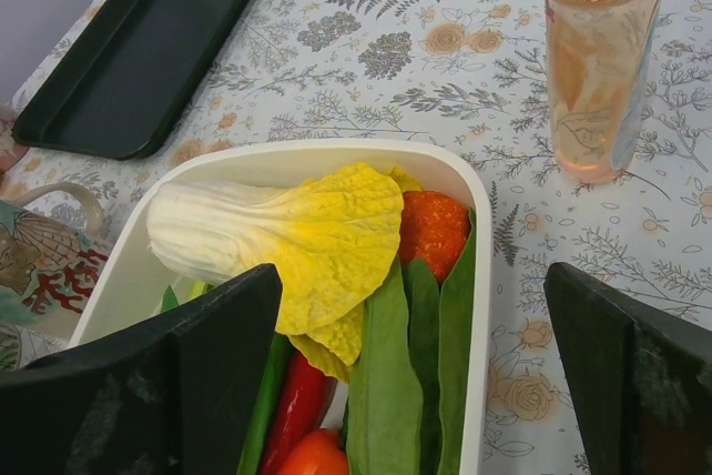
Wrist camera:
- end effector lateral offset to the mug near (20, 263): left: 28.9 cm
